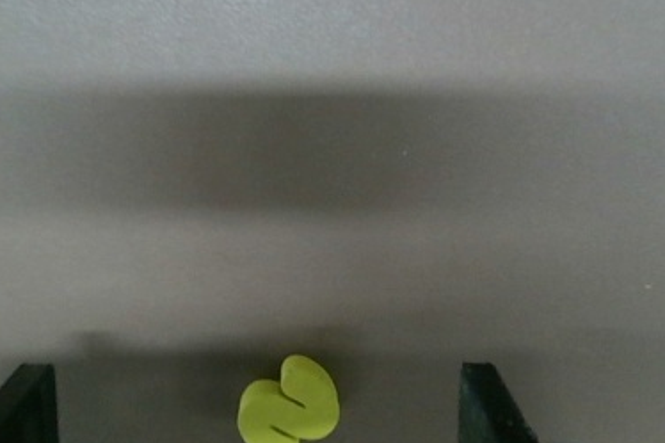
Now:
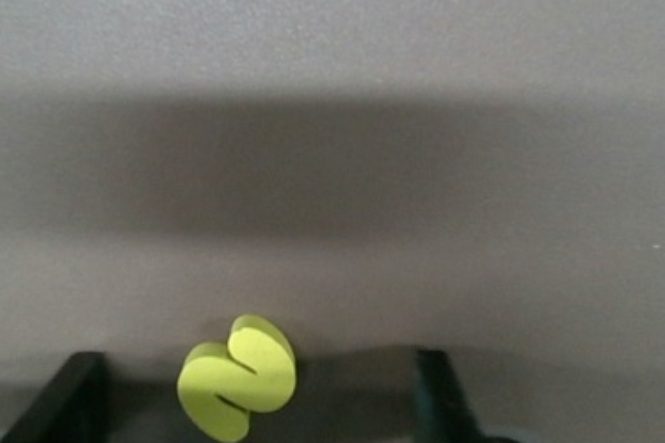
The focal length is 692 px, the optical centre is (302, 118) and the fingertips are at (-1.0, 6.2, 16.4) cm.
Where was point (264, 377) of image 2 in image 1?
[313, 410]
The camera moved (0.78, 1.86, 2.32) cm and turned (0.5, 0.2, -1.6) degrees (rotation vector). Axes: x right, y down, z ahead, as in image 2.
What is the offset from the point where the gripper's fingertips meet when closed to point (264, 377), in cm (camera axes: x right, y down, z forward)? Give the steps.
In image 1: (313, 410)
Lens distortion: small
With the camera's turn undone = (313, 410) rotated by (-0.5, -0.2, 1.6) degrees = (302, 417)
Shift in y = 417 − 377 = 40 px
Pixels from centre = 417 − 118 = 299 px
Depth = (focal length × move down − pixels from centre × move ahead) ÷ shift = (692 × 1.86 − 299 × 2.32) ÷ 40 = (1287.12 − 693.68) ÷ 40 = 593.44 ÷ 40 = 14.8 cm
Right of the camera = (x − centre x) × depth ÷ focal length = (264 − 302) × 14.8 ÷ 692 = -0.8 cm
Down from the camera = (y − centre y) × depth ÷ focal length = (377 − 118) × 14.8 ÷ 692 = 5.5 cm
From the fingertips = (right, down, depth) − fingertips = (-0.8, 5.5, 14.8) − (-1.0, 6.2, 16.4) = (0.2, -0.7, -1.6) cm
Between the fingers? yes
